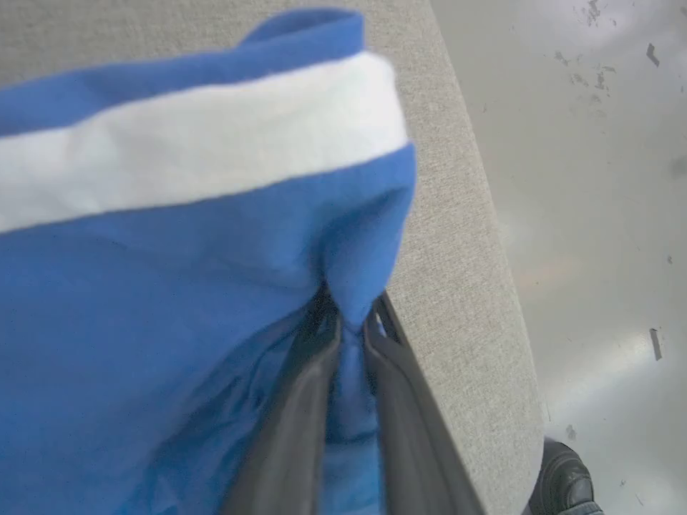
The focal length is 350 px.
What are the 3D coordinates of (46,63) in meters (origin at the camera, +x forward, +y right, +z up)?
(0.115, -0.102, 0.067)

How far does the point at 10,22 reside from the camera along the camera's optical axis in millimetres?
112

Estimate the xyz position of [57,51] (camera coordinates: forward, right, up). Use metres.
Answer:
(0.117, -0.099, 0.072)

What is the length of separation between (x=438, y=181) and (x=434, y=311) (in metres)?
0.071

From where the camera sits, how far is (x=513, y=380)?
0.684 feet

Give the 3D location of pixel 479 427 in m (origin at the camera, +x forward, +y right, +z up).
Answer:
(0.196, 0.075, -0.094)

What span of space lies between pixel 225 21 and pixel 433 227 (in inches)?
5.36

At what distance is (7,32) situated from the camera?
0.112 m

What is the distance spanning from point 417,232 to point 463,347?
0.069 m

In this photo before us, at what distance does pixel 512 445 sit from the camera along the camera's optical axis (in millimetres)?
206

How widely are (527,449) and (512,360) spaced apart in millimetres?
55

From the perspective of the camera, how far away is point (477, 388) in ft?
0.647

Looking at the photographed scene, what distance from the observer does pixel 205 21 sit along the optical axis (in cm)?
13.8

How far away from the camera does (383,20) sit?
0.616 ft

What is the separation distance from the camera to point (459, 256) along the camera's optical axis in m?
0.199

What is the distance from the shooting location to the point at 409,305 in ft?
0.599
